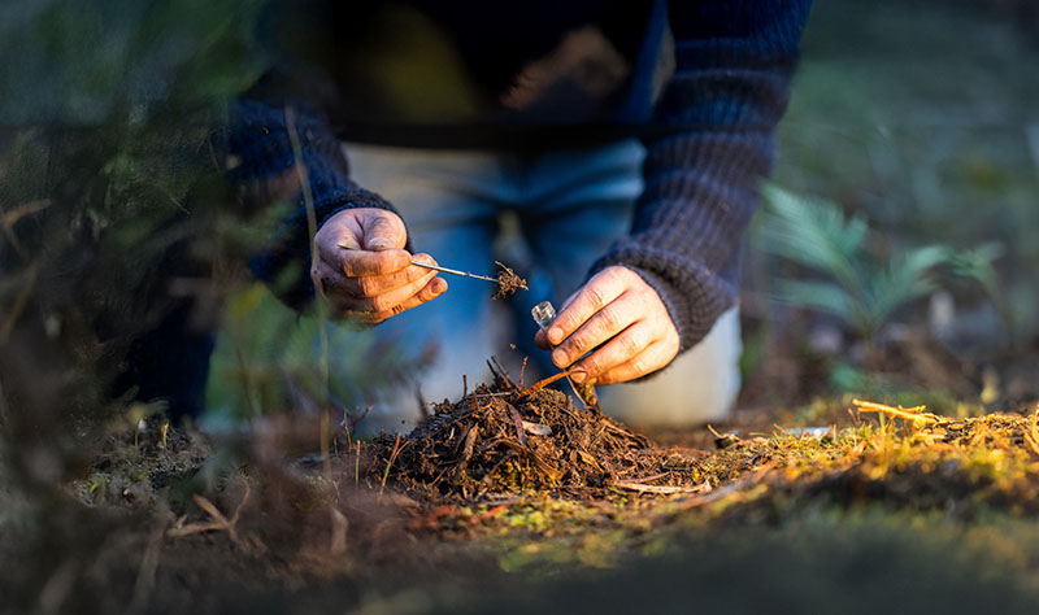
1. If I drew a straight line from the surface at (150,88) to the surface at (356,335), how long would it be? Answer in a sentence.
They're about 29.3 cm apart.
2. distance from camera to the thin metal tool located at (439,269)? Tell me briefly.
88.4 cm or so.
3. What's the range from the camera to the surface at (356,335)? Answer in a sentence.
It's 99.7 cm away.
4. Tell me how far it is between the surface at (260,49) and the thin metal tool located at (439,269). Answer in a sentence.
I'd say 21.9 cm.
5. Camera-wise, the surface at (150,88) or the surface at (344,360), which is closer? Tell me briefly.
Should be the surface at (150,88).
